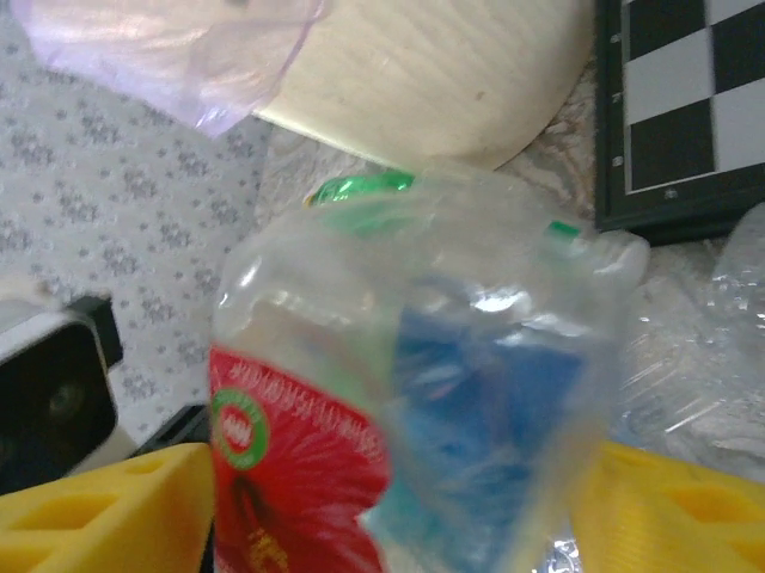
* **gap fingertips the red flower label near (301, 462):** 1.3in
